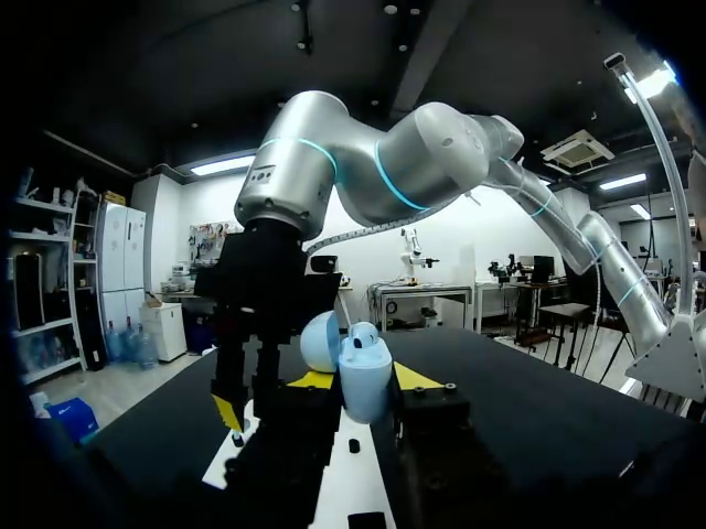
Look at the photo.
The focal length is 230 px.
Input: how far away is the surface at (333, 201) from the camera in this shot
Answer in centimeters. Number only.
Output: 306.7
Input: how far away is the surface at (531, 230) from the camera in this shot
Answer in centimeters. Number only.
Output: 339.7
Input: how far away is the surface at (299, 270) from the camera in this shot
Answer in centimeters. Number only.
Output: 21.4
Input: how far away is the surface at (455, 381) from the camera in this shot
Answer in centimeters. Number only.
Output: 33.2
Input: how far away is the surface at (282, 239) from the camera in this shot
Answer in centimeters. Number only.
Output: 18.8
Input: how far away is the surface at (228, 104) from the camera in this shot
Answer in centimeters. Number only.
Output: 206.1
